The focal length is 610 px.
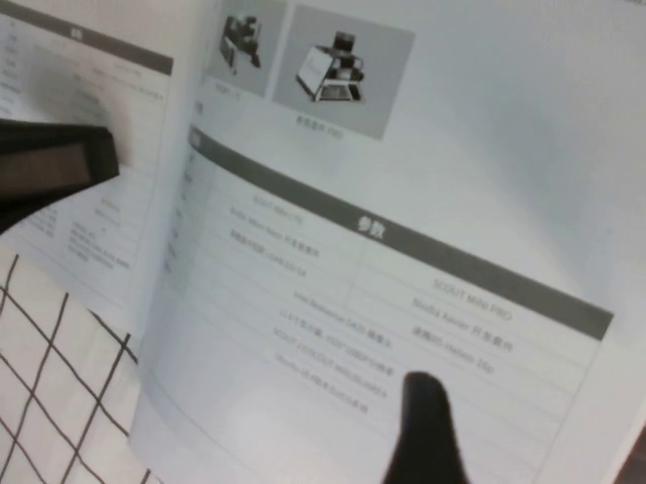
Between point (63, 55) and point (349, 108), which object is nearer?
point (349, 108)

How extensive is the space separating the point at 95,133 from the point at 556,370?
220 mm

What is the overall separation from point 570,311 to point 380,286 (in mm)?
60

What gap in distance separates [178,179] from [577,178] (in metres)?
0.169

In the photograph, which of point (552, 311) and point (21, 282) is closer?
point (552, 311)

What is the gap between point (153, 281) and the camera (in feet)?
0.965

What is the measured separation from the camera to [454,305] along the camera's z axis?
7.68 inches

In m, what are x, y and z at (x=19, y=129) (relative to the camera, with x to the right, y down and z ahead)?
(-0.126, -0.053, 0.259)

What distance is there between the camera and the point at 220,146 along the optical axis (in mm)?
244

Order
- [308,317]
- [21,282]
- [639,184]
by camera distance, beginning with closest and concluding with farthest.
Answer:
[639,184] → [308,317] → [21,282]

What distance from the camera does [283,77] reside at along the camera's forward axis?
0.731ft

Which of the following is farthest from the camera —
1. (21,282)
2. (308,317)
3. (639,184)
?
(21,282)

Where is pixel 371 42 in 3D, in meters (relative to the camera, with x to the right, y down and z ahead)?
(0.017, -0.070, 0.202)

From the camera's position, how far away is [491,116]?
0.180 metres

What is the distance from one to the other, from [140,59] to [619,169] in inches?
7.98

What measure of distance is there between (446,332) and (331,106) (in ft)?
0.283

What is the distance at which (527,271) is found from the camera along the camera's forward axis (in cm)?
18.1

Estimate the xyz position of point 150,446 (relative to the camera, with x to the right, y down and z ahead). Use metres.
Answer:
(-0.082, 0.092, 0.298)

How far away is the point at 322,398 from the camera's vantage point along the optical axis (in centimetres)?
22.6

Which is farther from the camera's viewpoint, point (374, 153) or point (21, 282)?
point (21, 282)

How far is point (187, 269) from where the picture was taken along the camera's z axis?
0.263 metres

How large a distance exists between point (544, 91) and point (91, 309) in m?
0.254

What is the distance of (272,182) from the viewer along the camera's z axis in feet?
0.753
